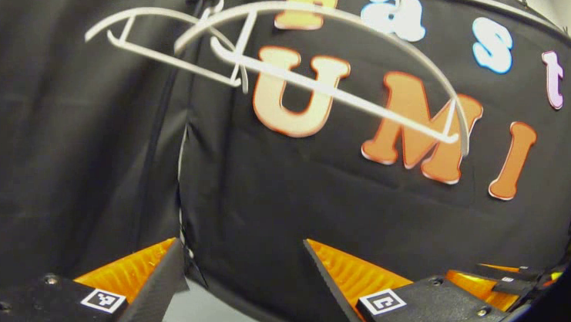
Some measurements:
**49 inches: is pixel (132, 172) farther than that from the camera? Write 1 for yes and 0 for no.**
0

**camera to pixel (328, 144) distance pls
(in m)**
Around 0.785 meters.

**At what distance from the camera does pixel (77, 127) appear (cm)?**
57.9 centimeters from the camera.

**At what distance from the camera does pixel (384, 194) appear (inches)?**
That's 29.3 inches.

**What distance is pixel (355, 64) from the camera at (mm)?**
It's 684 millimeters away.

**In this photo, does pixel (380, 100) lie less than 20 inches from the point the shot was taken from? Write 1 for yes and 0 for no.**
0

